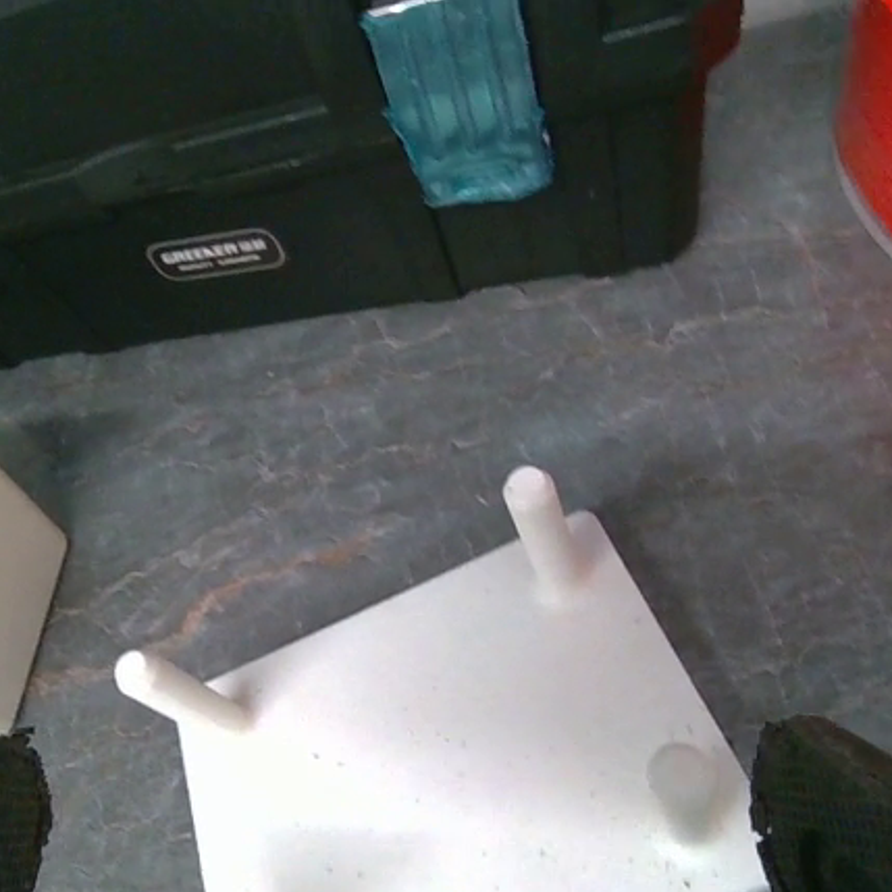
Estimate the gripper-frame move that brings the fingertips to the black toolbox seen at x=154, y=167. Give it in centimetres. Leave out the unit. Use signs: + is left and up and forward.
[7.9, 4.7, 22.5]

